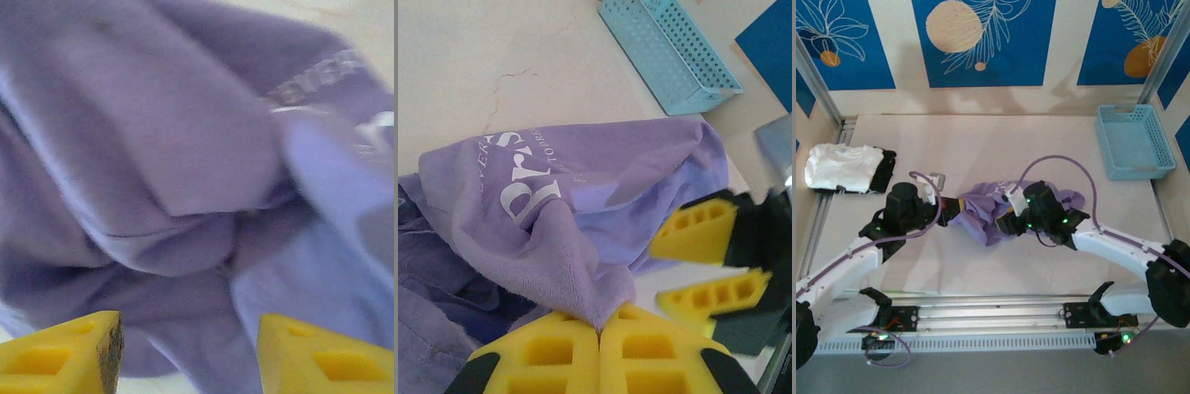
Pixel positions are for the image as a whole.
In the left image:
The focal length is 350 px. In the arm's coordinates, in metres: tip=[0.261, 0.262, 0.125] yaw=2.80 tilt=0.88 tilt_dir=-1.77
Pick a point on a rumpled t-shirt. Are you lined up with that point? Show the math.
Rumpled t-shirt: pixel (170, 153)
Spot straight below the gripper: (220, 340)
Offset right in the picture ≈ -0.007 m
Offset up in the picture ≈ 0.055 m
Picture right, in the arm's axes = (cos(yaw), sin(yaw)) = (cos(2.80), sin(2.80)) = (-0.942, 0.335)
Picture up, in the arm's axes = (-sin(yaw), cos(yaw)) = (-0.335, -0.942)
Move = offset right · picture right + offset up · picture up = -0.007 · (-0.942, 0.335) + 0.055 · (-0.335, -0.942) = (-0.012, -0.054) m
Target = tip + move = (0.261, 0.262) + (-0.012, -0.054) = (0.249, 0.208) m
Distance to move = √((-0.012)² + (-0.054)²) = 0.055 m
Lined up (within 0.02 m)? 0.055 ≥ 0.02, so no
